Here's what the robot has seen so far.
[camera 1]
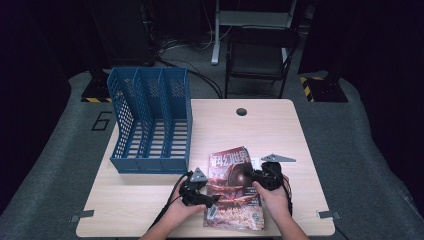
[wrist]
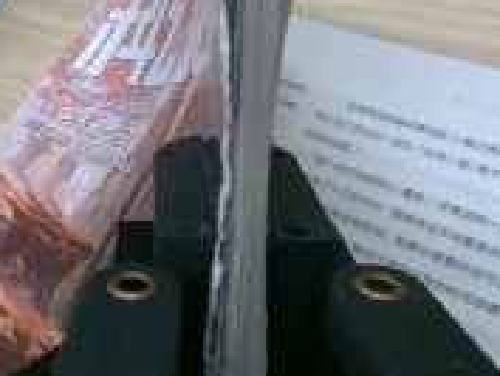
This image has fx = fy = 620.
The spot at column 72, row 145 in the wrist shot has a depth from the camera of 21 centimetres.
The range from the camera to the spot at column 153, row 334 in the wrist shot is 6 centimetres.
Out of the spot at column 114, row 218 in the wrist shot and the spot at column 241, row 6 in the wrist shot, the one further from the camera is the spot at column 114, row 218 in the wrist shot.
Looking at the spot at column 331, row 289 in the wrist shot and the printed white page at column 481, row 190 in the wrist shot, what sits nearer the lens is the spot at column 331, row 289 in the wrist shot.
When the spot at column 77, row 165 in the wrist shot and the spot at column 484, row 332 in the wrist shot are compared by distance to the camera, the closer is the spot at column 484, row 332 in the wrist shot.
